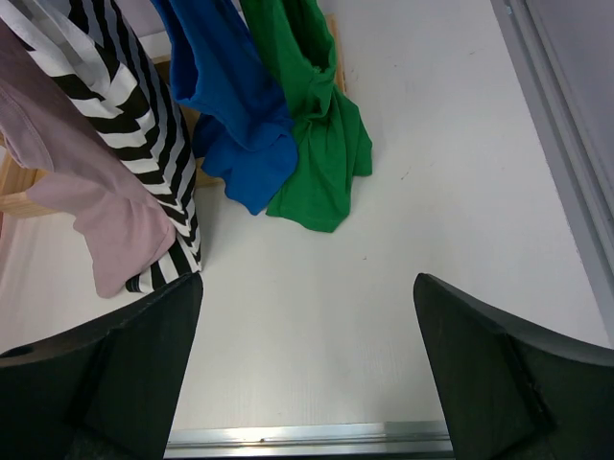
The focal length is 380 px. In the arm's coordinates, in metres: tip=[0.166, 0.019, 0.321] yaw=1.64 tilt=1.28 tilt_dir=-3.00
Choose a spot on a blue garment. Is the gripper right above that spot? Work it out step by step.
Blue garment: pixel (221, 79)
Going straight down, the gripper lands at: (373, 355)
Error right in the image ≈ -0.109 m
Error up in the image ≈ 0.238 m
Image right, in the arm's axes = (cos(yaw), sin(yaw)) = (cos(1.64), sin(1.64)) = (-0.069, 0.998)
Image up, in the arm's axes = (-sin(yaw), cos(yaw)) = (-0.998, -0.069)
Move = error right * image right + error up * image up = -0.109 * (-0.069, 0.998) + 0.238 * (-0.998, -0.069) = (-0.230, -0.125) m
Target = tip + move = (0.166, 0.019) + (-0.230, -0.125) = (-0.064, -0.106) m
Length of the move = sqrt((-0.230)^2 + (-0.125)^2) = 0.262 m
Lined up (within 0.02 m)? 0.262 >= 0.02, so no
